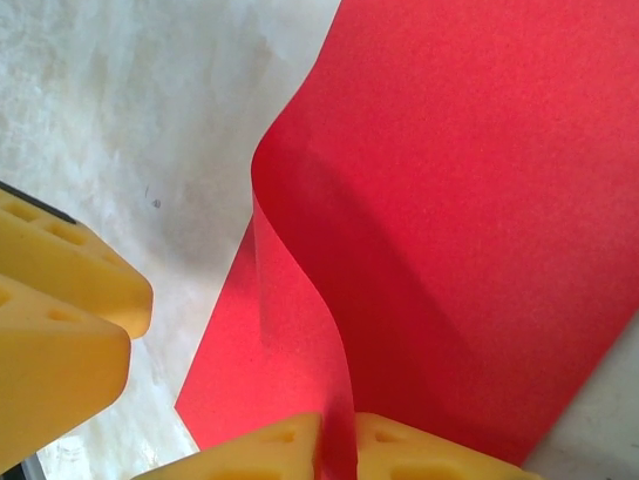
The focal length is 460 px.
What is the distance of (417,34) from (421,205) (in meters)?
0.038

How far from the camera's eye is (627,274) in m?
0.072

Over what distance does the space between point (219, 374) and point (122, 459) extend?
8.1cm

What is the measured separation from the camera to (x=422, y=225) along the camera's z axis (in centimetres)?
9.8

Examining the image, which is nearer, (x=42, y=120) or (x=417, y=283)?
(x=417, y=283)

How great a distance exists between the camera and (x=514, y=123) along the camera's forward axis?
0.282ft

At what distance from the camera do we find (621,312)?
7.2 cm

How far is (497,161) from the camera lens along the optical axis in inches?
3.46

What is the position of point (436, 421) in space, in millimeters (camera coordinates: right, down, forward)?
(24, 37, 92)

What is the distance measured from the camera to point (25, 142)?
0.984 feet

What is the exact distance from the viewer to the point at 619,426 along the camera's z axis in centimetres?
7.1

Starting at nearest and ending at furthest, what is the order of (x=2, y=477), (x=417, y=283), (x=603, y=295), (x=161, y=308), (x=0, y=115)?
(x=603, y=295)
(x=417, y=283)
(x=161, y=308)
(x=2, y=477)
(x=0, y=115)

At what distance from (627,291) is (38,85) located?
325mm

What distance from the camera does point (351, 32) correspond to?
4.55 inches

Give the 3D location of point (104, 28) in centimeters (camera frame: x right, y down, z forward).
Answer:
(-10.1, -9.9, 22.2)

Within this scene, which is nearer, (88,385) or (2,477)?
(88,385)

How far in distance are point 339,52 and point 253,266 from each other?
0.205ft

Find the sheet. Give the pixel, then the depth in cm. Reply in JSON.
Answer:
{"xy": [509, 207], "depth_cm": 8.6}
